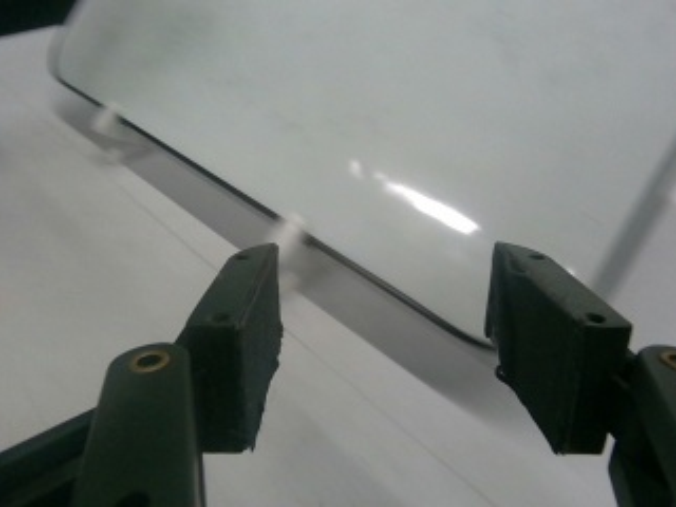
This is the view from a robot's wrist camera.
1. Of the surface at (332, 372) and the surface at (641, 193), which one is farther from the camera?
the surface at (332, 372)
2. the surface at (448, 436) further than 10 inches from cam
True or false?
false
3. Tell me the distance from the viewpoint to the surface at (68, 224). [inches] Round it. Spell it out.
ten inches
